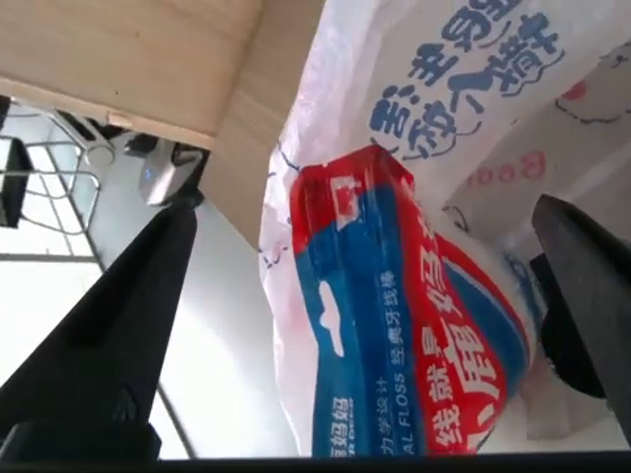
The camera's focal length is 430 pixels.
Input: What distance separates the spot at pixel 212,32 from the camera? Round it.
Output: Approx. 0.5m.
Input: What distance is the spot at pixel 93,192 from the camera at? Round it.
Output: Approx. 2.8m.
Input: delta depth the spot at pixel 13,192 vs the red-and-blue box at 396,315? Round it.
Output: Approx. 2.4m.
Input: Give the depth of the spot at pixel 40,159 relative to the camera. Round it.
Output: Approx. 3.0m.
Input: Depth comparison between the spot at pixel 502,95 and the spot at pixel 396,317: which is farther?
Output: The spot at pixel 502,95.
